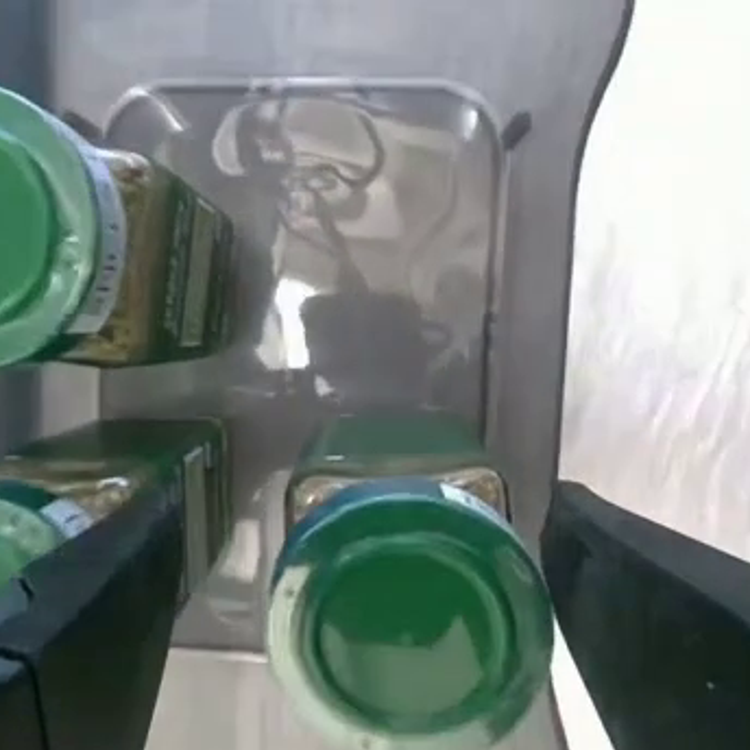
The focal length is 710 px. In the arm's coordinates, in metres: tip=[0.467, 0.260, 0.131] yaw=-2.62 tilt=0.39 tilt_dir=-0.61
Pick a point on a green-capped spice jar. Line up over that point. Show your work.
Green-capped spice jar: at (410, 618)
Where the gripper would land: (358, 523)
Offset right in the picture ≈ 0.008 m
Offset up in the picture ≈ -0.012 m
Picture right, in the arm's axes = (cos(yaw), sin(yaw)) = (cos(-2.62), sin(-2.62)) = (-0.867, -0.498)
Picture up, in the arm's axes = (-sin(yaw), cos(yaw)) = (0.498, -0.867)
Move = offset right × picture right + offset up × picture up = 0.008 × (-0.867, -0.498) + (-0.012) × (0.498, -0.867) = (-0.013, 0.006) m
New position = tip + move = (0.467, 0.260) + (-0.013, 0.006) = (0.454, 0.266) m
Distance to move = √((-0.013)² + 0.006²) = 0.014 m
Lined up before moving (within 0.02 m)? 0.014 < 0.02, so yes
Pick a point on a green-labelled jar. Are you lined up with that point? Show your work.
Green-labelled jar: at (33, 249)
Where the gripper would land: (358, 523)
Offset right in the picture ≈ -0.045 m
Offset up in the picture ≈ 0.040 m
Picture right, in the arm's axes = (cos(yaw), sin(yaw)) = (cos(-2.62), sin(-2.62)) = (-0.867, -0.498)
Picture up, in the arm's axes = (-sin(yaw), cos(yaw)) = (0.498, -0.867)
Move = offset right × picture right + offset up × picture up = -0.045 × (-0.867, -0.498) + 0.040 × (0.498, -0.867) = (0.059, -0.012) m
New position = tip + move = (0.467, 0.260) + (0.059, -0.012) = (0.526, 0.248) m
Distance to move = √(0.059² + (-0.012)²) = 0.060 m
Lined up (within 0.02 m)? 0.060 ≥ 0.02, so no
